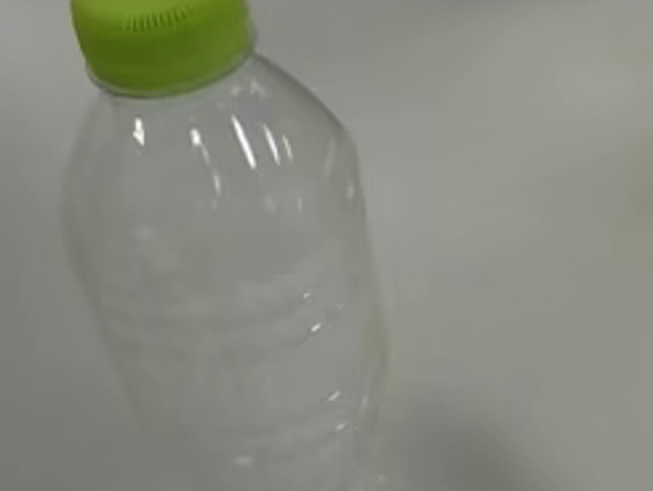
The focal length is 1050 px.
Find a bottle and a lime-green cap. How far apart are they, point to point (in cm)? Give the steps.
Bottle: at (241, 316), depth ≈ 21.1 cm
Lime-green cap: at (161, 14), depth ≈ 18.1 cm
Gap across the image ≈ 5.4 cm
Depth gap = 21.1 - 18.1 = 3.0 cm
Total distance = sqrt(gap across the image^2 + depth gap^2) = sqrt(5.4^2 + 3.0^2) = 6.2 cm
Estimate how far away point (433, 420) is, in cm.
37.0
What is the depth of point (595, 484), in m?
0.344
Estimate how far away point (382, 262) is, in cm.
43.1
